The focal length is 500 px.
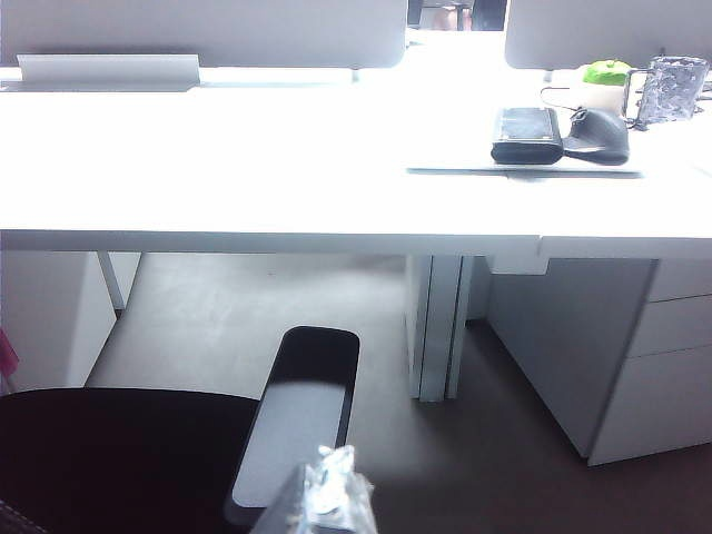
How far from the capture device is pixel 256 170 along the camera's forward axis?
0.630 meters

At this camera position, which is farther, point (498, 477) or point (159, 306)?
point (159, 306)

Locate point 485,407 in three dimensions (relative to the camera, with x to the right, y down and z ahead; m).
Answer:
(0.317, 0.366, 1.305)

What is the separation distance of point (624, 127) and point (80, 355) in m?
1.266

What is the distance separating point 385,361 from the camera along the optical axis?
1464mm

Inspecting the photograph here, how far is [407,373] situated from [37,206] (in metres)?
1.067

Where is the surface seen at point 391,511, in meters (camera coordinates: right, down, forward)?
(0.060, 0.515, 1.066)

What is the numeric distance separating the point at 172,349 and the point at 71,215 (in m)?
1.057

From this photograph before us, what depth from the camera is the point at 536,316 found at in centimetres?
128.8

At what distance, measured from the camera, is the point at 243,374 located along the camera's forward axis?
1426 mm

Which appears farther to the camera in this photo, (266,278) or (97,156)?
(266,278)

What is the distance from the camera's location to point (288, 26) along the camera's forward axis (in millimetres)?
1030

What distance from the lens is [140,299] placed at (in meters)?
1.711

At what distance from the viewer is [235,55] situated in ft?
3.490

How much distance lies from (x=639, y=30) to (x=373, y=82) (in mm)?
538

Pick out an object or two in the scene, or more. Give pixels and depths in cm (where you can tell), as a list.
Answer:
- black wallet [527,135]: 62.1 cm
- glass mug [672,89]
- computer mouse [599,137]: 63.2 cm

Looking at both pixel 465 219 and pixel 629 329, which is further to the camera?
pixel 629 329

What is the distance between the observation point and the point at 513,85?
3.434ft
